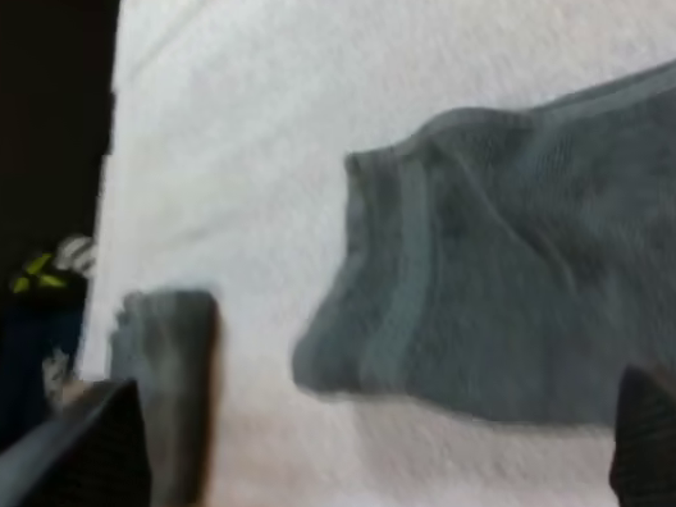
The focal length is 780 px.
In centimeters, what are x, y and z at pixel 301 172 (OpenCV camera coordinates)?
(-2.4, -5.4, 51.3)

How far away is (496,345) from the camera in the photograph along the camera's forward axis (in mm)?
354

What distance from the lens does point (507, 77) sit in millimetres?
384

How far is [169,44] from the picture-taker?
73.4 centimetres

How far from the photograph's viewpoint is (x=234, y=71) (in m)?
0.617

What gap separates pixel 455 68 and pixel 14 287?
3.557 ft

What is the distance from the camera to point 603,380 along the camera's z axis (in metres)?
0.308

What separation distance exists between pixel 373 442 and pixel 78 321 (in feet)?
3.138

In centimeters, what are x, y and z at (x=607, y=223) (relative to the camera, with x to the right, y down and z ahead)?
(11.0, -1.2, 32.0)

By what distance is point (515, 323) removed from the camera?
1.141ft

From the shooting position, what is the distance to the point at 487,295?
36.4 centimetres

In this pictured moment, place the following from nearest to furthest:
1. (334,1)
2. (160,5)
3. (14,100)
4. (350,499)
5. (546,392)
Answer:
(546,392)
(350,499)
(334,1)
(160,5)
(14,100)

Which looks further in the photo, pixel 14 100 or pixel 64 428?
pixel 14 100

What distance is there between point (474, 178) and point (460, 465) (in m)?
0.137

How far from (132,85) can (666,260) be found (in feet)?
2.034

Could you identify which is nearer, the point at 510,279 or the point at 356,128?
the point at 510,279

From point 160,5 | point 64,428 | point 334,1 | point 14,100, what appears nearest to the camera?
point 64,428

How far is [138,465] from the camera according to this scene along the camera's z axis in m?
0.105

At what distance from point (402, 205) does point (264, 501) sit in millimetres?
198

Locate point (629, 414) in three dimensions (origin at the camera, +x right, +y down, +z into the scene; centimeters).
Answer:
(3.9, 2.2, 10.6)

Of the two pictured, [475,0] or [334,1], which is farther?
[334,1]

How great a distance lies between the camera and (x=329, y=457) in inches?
17.01

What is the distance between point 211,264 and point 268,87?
138mm
